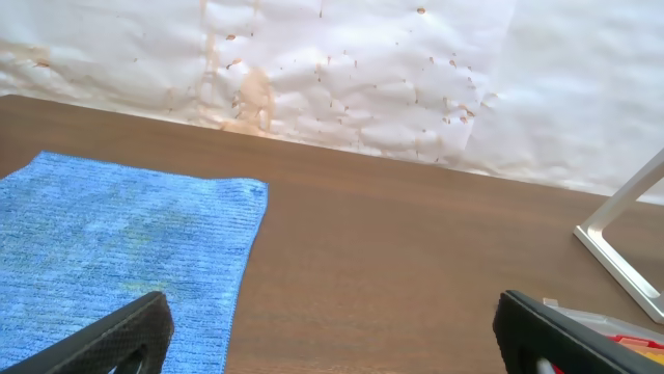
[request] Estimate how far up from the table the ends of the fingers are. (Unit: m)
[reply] 0.169
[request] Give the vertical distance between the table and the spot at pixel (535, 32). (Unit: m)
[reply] 0.252
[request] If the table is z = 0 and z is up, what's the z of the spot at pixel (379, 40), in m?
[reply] 0.195
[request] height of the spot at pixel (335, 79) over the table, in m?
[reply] 0.123
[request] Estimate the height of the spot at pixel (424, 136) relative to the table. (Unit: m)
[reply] 0.052
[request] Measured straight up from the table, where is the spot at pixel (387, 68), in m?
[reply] 0.155
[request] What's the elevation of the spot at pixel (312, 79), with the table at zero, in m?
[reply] 0.115
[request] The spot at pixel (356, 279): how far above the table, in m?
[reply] 0.000
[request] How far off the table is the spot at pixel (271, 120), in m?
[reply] 0.030
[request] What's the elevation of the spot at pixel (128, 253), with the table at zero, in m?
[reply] 0.000
